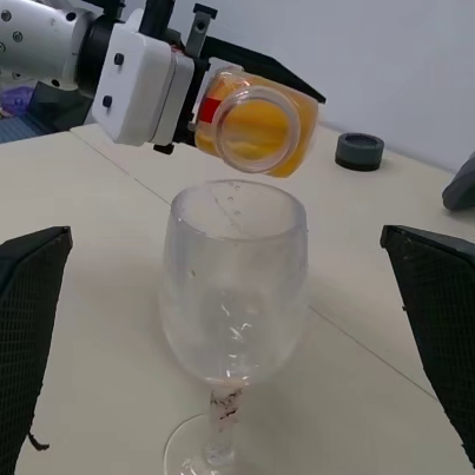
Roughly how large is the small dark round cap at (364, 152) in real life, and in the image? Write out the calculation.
True span: about 6.4 cm
Endpoints: (336, 148), (382, 155)
Apparent span = sqrt((382 - 336)^2 + (155 - 148)^2) = 47 px
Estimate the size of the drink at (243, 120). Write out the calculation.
True span: about 5.7 cm
Endpoints: (201, 104), (308, 146)
Apparent span = sqrt((308 - 201)^2 + (146 - 104)^2) = 115 px
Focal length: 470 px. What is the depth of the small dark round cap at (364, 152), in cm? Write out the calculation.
Distance from the camera = focal length * true span / apparent span = 470 * 6.4 / 47 = 64.0 cm
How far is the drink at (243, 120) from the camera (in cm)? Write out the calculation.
Distance from the camera = focal length * true span / apparent span = 470 * 5.7 / 115 = 23.3 cm
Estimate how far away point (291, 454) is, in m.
0.287
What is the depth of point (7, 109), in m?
1.150
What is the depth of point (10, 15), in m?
0.256
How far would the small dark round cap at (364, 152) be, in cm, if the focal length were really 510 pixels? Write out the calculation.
Distance from the camera = focal length * true span / apparent span = 510 * 6.4 / 47 = 69.4 cm
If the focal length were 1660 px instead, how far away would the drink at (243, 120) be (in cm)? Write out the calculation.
Distance from the camera = focal length * true span / apparent span = 1660 * 5.7 / 115 = 82.3 cm
